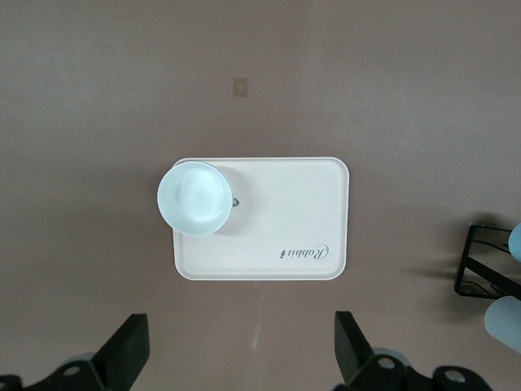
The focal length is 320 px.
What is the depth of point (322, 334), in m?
0.60
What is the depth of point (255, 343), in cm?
60.3
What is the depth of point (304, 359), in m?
0.61
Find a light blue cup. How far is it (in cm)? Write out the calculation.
Location: (194, 191)
Edge pixels: (157, 198), (233, 198)
Size in pixels = 233 − 157 = 76 px
True size ≈ 12.0 cm
Depth = focal length × true size ÷ size in pixels = 320 × 12.0 ÷ 76 = 50.5 cm
